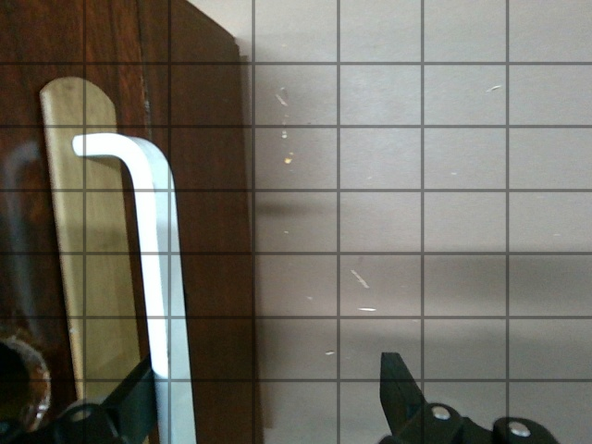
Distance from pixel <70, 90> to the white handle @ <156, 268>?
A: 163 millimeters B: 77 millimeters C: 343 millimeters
B
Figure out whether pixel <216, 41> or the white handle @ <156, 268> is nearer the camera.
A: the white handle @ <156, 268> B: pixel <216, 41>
A
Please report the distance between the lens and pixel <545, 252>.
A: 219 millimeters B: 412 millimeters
A
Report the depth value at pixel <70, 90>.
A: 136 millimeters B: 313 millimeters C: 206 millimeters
A
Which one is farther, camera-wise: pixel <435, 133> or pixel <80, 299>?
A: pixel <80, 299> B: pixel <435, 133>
B
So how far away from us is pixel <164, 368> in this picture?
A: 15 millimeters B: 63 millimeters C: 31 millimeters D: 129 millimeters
D
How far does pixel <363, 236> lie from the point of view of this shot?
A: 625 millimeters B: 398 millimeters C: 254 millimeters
C
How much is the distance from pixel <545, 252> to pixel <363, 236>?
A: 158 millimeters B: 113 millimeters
B
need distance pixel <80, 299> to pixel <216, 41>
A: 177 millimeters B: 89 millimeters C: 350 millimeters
A
